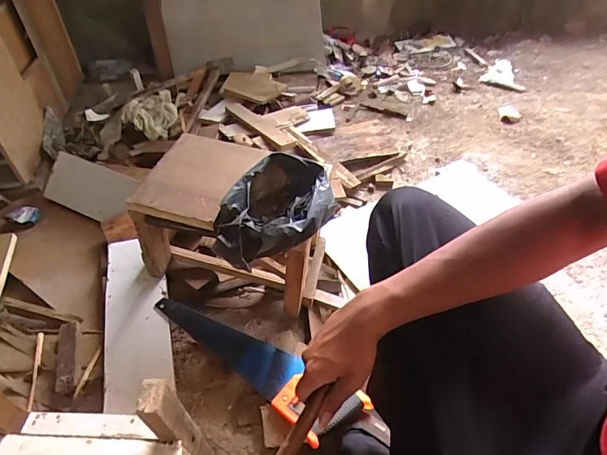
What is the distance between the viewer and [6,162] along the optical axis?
113.5 cm

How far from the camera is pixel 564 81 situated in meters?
1.623

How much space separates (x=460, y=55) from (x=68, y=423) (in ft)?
6.180

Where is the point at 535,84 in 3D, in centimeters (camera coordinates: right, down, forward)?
(89.4, -55.2, 161.3)

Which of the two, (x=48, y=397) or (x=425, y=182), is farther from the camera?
(x=425, y=182)

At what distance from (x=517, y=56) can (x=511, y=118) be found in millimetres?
501

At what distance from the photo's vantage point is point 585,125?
55.65 inches

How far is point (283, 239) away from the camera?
63.1 centimetres

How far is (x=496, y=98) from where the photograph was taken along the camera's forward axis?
1556mm

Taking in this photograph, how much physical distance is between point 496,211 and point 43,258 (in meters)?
1.168

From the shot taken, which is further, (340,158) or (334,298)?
(340,158)

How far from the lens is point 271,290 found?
2.896ft

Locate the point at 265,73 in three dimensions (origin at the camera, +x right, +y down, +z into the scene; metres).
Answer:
(-0.145, -0.583, 1.549)

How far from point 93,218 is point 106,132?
0.354 m

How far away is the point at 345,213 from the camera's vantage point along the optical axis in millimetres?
1073

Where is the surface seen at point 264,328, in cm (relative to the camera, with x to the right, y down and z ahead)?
(-7.8, 20.3, 82.1)

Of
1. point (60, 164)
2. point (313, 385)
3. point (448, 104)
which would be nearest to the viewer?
point (313, 385)

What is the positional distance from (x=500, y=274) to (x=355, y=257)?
744mm

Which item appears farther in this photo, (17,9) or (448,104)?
(448,104)

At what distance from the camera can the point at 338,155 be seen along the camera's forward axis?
1235 mm

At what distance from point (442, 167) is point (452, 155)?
9.4 centimetres

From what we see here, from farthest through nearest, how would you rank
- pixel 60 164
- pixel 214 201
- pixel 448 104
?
pixel 448 104 > pixel 60 164 > pixel 214 201

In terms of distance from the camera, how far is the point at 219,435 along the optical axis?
0.681m
